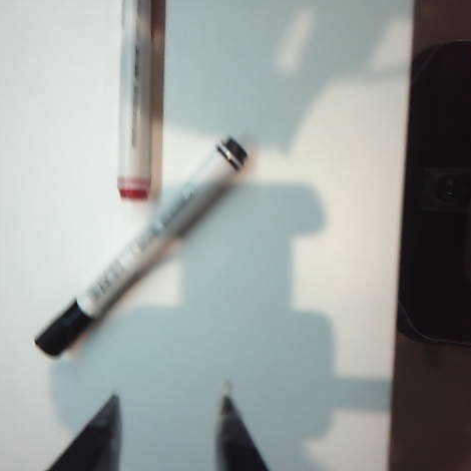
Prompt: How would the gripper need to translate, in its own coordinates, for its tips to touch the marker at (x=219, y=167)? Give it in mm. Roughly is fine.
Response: right 11 millimetres, up 1 millimetre and forward 140 millimetres

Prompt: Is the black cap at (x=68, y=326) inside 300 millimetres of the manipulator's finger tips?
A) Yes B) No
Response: A

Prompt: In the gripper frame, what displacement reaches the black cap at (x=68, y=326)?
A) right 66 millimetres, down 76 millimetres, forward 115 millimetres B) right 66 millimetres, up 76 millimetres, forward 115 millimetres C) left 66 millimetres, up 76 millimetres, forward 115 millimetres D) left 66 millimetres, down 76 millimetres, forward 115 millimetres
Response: D

